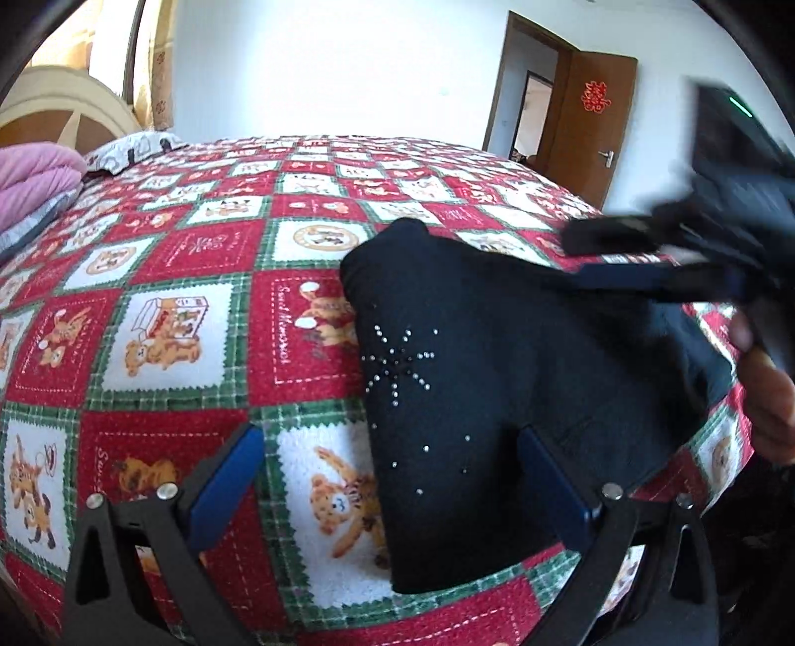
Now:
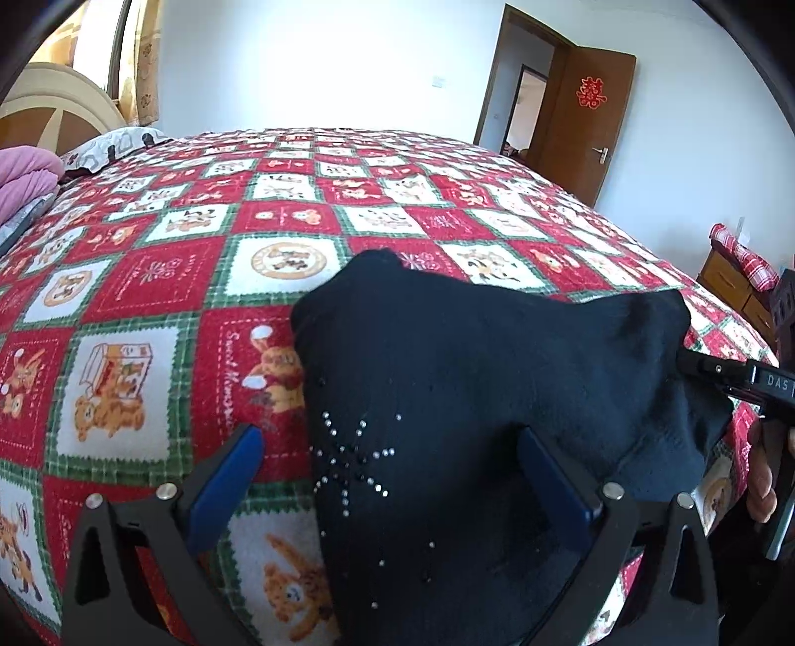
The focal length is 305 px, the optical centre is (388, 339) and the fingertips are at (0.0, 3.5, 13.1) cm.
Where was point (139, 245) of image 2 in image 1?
[181, 226]
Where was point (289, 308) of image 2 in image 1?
[332, 269]
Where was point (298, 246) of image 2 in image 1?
[332, 228]
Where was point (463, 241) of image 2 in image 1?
[475, 230]
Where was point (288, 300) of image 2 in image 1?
[330, 265]
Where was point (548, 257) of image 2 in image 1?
[553, 244]
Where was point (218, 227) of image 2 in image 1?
[257, 213]
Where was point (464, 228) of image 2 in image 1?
[476, 220]
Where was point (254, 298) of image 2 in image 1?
[300, 263]
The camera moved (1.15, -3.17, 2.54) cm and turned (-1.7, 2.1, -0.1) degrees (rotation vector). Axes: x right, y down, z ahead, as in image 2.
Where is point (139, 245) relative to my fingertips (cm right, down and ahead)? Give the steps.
Same point in image 1: (181, 226)
Lens distortion: large, but it mostly cancels out here
With the camera's turn undone = (181, 226) rotated by (1.7, -2.1, 0.1) degrees = (162, 212)
Parallax in y = 212 - 245 = -33 px
Pixels from centre = 212 - 339 = -127 px
Depth = (focal length * move down - pixels from centre * move ahead) / parallax = (305 * (-3.17) - (-127) * 2.54) / (-33) = (-966.85 - (-322.58)) / (-33) = -644.27 / (-33) = 19.5 cm
Right of the camera ~ -22.3 cm
Down from the camera ~ -8.4 cm
From the fingertips = (right, down, depth) - fingertips = (-22.3, -8.4, 19.5) - (0.0, 3.5, 13.1) = (-22.3, -11.9, 6.4) cm
Would closing now pinch that exact spot? no
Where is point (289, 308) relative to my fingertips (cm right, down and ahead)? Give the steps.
Same point in image 1: (332, 269)
Lens distortion: small
With the camera's turn undone = (332, 269) rotated by (1.7, -2.1, 0.1) degrees = (320, 259)
Parallax in y = 259 - 308 = -49 px
Pixels from centre = 259 - 339 = -80 px
Depth = (focal length * move down - pixels from centre * move ahead) / parallax = (305 * (-3.17) - (-80) * 2.54) / (-49) = (-966.85 - (-203.2)) / (-49) = -763.65 / (-49) = 15.6 cm
Right of the camera ~ -5.3 cm
Down from the camera ~ -1.6 cm
From the fingertips = (right, down, depth) - fingertips = (-5.3, -1.6, 15.6) - (0.0, 3.5, 13.1) = (-5.3, -5.1, 2.5) cm
Would closing now pinch that exact spot? no
